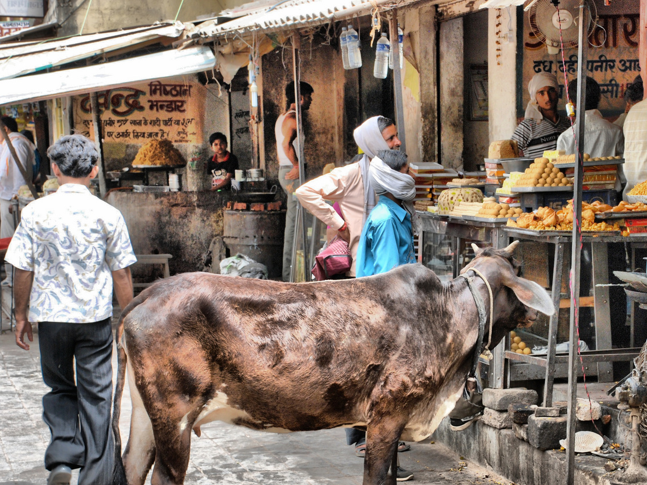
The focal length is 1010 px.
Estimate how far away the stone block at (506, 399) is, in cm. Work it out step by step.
Edge pixels: (481, 399), (538, 399)
Actual size ≈ 39.1 cm
Apparent size = 538 − 481 = 57 px
Depth = focal length × actual size / apparent size = 1010 × 39.1 / 57 = 692.8 cm
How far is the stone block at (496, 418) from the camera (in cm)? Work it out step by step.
Edge pixels: (480, 419), (513, 423)
Actual size ≈ 22.9 cm
Apparent size = √((513 − 480)² + (423 − 419)²) = 33 px
Depth = focal length × actual size / apparent size = 1010 × 22.9 / 33 = 700.9 cm
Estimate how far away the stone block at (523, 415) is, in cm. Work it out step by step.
Edge pixels: (508, 407), (537, 407)
Actual size ≈ 19.0 cm
Apparent size = 537 − 508 = 29 px
Depth = focal length × actual size / apparent size = 1010 × 19.0 / 29 = 661.7 cm
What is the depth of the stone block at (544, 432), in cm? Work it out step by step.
Edge pixels: (527, 432), (566, 432)
Actual size ≈ 24.6 cm
Apparent size = 566 − 527 = 39 px
Depth = focal length × actual size / apparent size = 1010 × 24.6 / 39 = 637.1 cm
